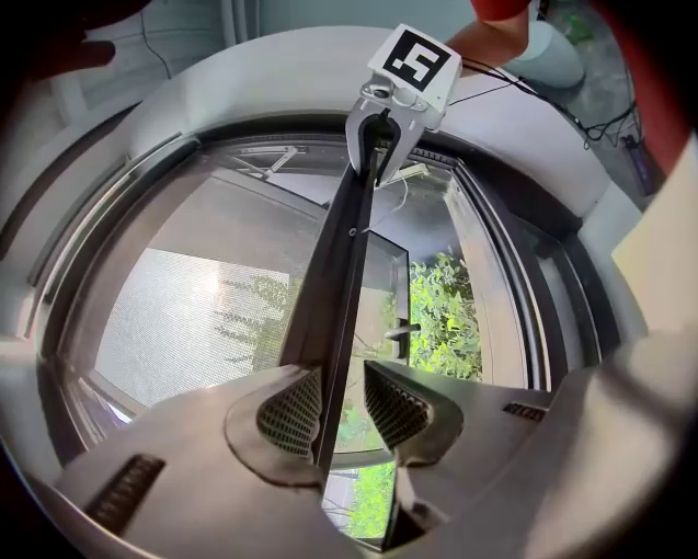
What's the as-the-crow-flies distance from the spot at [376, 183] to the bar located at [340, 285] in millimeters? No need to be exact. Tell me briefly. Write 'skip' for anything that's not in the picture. Just about 181 mm.
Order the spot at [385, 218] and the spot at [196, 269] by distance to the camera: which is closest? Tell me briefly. I'd say the spot at [196, 269].
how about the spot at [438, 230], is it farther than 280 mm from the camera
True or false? True.
